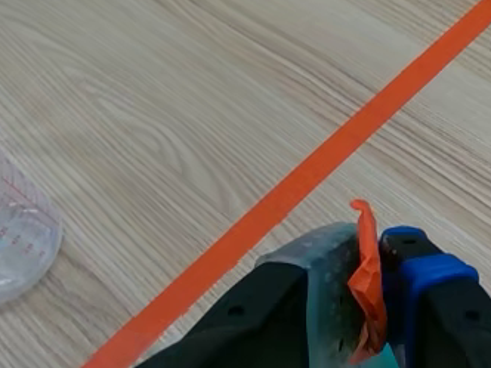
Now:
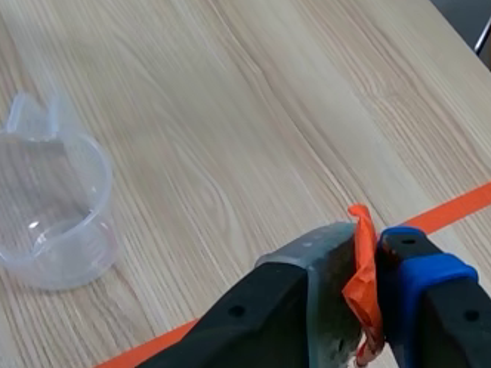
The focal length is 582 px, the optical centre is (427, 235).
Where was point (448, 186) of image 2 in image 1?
[436, 20]
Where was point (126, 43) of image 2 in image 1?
[19, 20]
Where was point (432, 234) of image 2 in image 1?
[434, 79]
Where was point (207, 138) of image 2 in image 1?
[134, 79]
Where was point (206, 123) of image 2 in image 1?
[128, 65]
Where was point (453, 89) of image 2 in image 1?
out of view
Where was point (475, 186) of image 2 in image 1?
[470, 7]
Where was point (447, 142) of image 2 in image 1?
out of view
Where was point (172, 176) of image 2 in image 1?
[105, 135]
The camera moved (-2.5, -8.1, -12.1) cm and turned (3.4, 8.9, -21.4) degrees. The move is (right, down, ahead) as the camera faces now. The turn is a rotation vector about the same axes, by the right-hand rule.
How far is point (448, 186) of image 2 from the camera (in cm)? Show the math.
Same point in image 1: (436, 20)
Lens distortion: small
With the camera's turn undone = (436, 20) rotated by (-3.4, -8.9, 21.4) degrees = (418, 59)
Shift in y = 59 − 186 = -127 px
Pixels from centre = 59 − 235 = -176 px
Depth = (focal length × move down − pixels from centre × move ahead) / shift = (582 × (-8.1) − (-176) × (-12.1)) / (-127) = (-4714.2 − 2129.6) / (-127) = -6843.8 / (-127) = 53.9 cm
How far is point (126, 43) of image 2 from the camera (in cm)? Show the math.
Same point in image 1: (19, 20)
Lens distortion: too large to triangulate
Depth ≈ 52.5 cm
